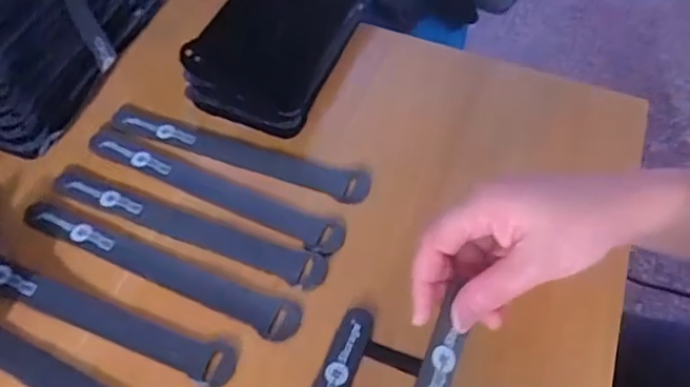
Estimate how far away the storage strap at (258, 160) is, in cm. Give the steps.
Edge pixels: (112, 120), (369, 191)
Real span ≈ 19.8 cm
Span in pixels = sqrt((369 - 112)^2 + (191 - 120)^2) = 267 px
Focal length ≈ 590 px
Depth = focal length * real span / span in pixels = 590 * 19.8 / 267 = 43.8 cm
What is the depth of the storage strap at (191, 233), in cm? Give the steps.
Edge pixels: (56, 181), (326, 278)
Real span ≈ 19.6 cm
Span in pixels = sqrt((326 - 56)^2 + (278 - 181)^2) = 287 px
Depth = focal length * real span / span in pixels = 590 * 19.6 / 287 = 40.3 cm
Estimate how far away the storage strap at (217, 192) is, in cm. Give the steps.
Edge pixels: (90, 141), (343, 243)
Real span ≈ 19.5 cm
Span in pixels = sqrt((343 - 90)^2 + (243 - 141)^2) = 273 px
Depth = focal length * real span / span in pixels = 590 * 19.5 / 273 = 42.1 cm
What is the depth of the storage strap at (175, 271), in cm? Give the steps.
Edge pixels: (24, 217), (298, 327)
Real span ≈ 19.1 cm
Span in pixels = sqrt((298 - 24)^2 + (327 - 217)^2) = 295 px
Depth = focal length * real span / span in pixels = 590 * 19.1 / 295 = 38.2 cm
